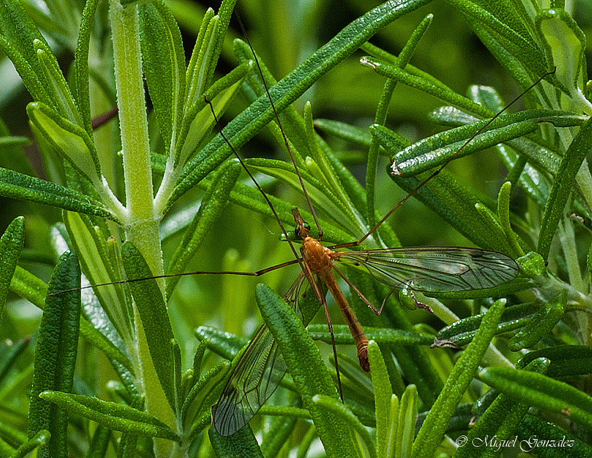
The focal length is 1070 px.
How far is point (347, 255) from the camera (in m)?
0.117
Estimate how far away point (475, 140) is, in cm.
10.2
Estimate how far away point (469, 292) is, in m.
0.108
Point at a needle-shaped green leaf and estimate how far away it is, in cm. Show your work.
Location: (460, 135)
Endpoints: (393, 156), (583, 117)
Span in the image = √((583 − 393)² + (156 − 117)²) = 194 px
Actual span ≈ 1.9 cm
Depth = focal length × actual span ÷ span in the image = 1070 × 1.9 ÷ 194 = 10.5 cm
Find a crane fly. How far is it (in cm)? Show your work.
Location: (323, 268)
Endpoints: (213, 406), (543, 76)
Span in the image = √((543 − 213)² + (406 − 76)²) = 467 px
Actual span ≈ 4.8 cm
Depth = focal length × actual span ÷ span in the image = 1070 × 4.8 ÷ 467 = 11.0 cm
